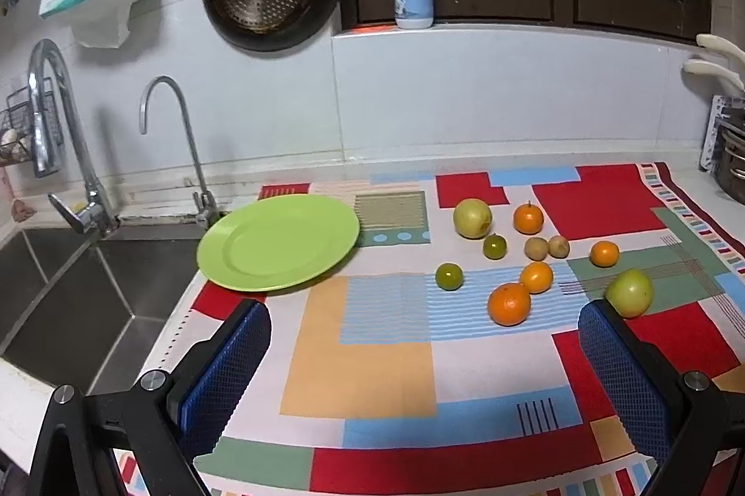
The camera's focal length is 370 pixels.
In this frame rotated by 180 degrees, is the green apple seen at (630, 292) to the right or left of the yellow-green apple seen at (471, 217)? Left
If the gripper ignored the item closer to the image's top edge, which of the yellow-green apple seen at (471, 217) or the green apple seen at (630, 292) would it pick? The green apple
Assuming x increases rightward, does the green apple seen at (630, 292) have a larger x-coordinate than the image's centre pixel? Yes
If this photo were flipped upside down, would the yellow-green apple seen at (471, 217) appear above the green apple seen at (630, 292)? No
